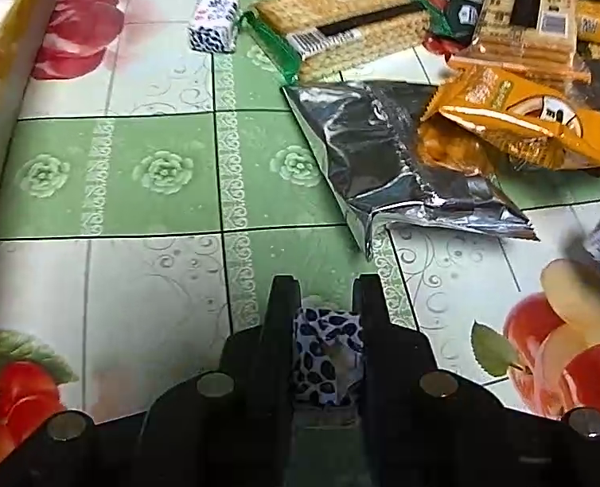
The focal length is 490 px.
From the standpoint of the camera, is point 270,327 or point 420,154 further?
point 420,154

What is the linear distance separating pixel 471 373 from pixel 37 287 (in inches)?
5.74

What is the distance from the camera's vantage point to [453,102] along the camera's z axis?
0.567 ft

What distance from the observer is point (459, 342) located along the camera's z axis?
0.525 ft

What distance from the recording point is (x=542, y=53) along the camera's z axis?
20.4 cm

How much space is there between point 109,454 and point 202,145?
0.136 m

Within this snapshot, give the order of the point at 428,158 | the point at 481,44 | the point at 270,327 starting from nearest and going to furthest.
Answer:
the point at 270,327 → the point at 428,158 → the point at 481,44

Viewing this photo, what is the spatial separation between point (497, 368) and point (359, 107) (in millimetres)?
112

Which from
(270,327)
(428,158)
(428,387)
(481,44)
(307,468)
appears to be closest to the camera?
(428,387)

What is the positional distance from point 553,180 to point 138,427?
0.205 metres

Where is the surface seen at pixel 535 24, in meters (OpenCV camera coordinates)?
(0.122, -0.109, 0.213)

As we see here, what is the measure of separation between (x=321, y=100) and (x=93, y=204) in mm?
97

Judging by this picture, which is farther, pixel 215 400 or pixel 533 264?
pixel 533 264

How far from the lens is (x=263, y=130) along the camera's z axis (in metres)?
0.196

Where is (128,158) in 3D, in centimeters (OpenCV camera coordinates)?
(-6.6, -3.1, 17.9)

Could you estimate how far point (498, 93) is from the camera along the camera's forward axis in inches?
7.10

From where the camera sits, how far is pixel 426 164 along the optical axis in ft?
0.562

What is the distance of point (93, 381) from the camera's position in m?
0.135

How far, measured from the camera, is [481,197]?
0.167 m

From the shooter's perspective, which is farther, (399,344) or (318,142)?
(318,142)

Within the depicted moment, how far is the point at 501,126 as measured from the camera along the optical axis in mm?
171

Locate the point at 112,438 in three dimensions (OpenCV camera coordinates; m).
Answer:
(-0.032, 0.035, 0.076)
